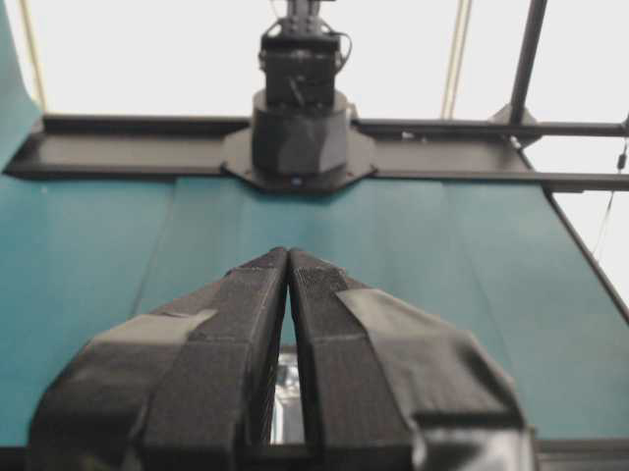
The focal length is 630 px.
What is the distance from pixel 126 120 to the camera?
905 millimetres

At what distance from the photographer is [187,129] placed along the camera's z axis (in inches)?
35.83

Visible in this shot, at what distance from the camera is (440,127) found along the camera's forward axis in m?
0.916
